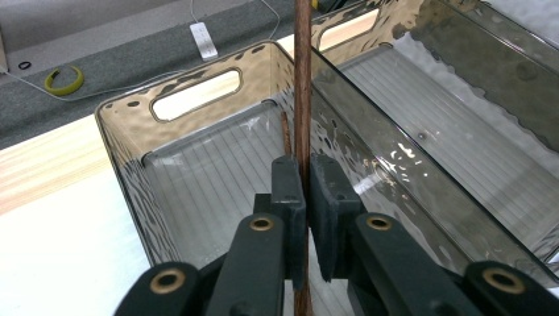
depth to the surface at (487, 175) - 269 millimeters
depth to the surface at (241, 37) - 1392 millimeters
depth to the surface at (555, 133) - 254 millimeters
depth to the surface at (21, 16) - 1444 millimeters
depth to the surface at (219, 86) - 262 millimeters
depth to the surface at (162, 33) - 1402 millimeters
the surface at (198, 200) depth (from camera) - 252 millimeters
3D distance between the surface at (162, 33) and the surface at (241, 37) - 393 millimeters
